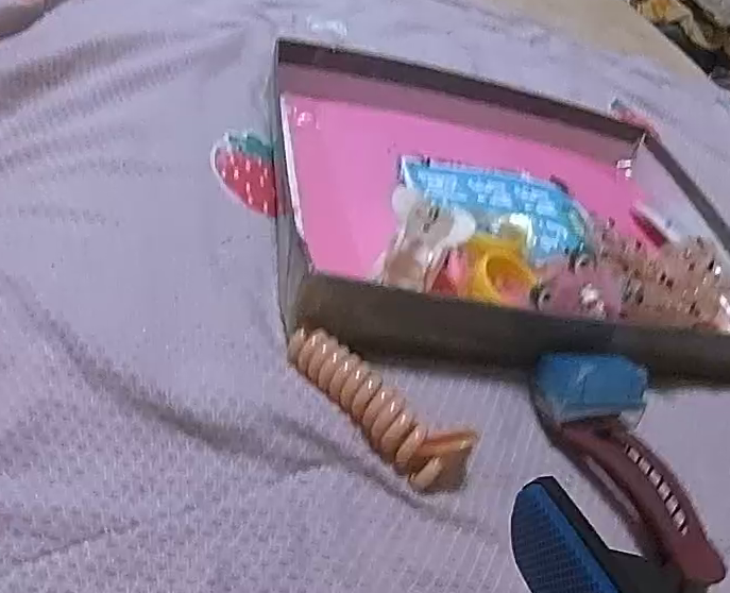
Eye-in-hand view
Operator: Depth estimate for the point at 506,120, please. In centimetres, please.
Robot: 46.1 centimetres
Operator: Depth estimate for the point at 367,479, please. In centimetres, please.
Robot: 22.5 centimetres
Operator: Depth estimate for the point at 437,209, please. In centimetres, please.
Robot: 29.5 centimetres
